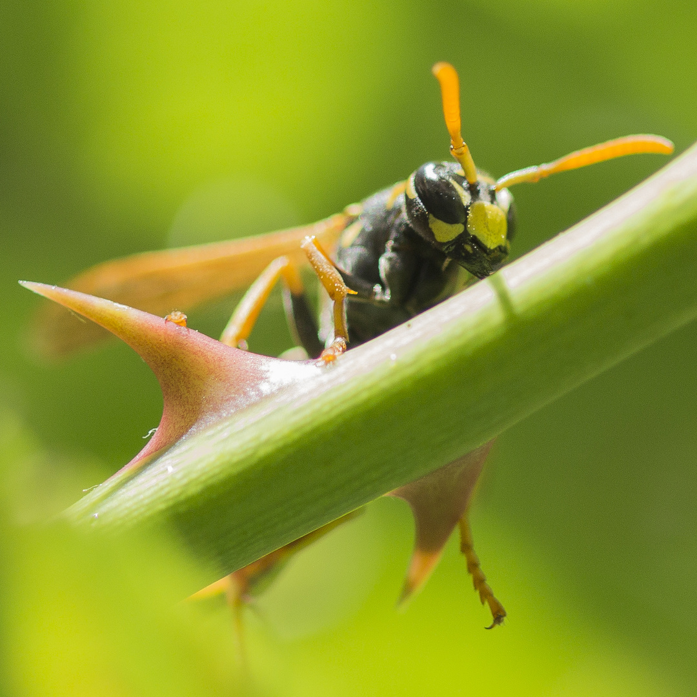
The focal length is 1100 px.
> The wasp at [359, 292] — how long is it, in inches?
0.7 in
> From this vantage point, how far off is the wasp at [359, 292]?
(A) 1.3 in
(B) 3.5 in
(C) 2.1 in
(A) 1.3 in
